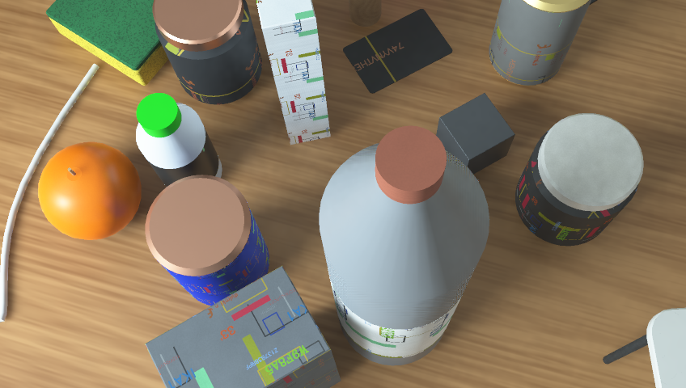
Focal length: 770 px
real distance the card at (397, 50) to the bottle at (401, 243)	374 millimetres
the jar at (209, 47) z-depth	597 millimetres
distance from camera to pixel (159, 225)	531 millimetres
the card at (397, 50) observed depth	697 millimetres
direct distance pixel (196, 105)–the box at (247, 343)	295 millimetres
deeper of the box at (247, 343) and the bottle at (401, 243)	The box
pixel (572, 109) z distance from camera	671 millimetres
